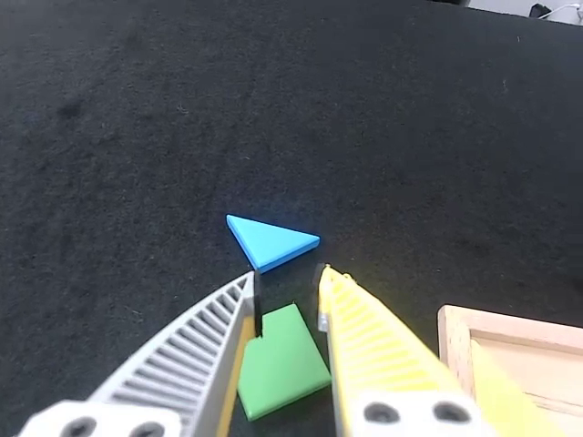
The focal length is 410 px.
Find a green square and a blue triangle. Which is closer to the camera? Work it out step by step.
Green square: pixel (284, 369), depth: about 14.2 cm
Blue triangle: pixel (270, 246), depth: about 17.0 cm
Depths: 14.2 < 17.0
Closer: green square
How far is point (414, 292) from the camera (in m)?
0.171
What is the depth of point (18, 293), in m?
0.160
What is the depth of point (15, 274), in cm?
16.4
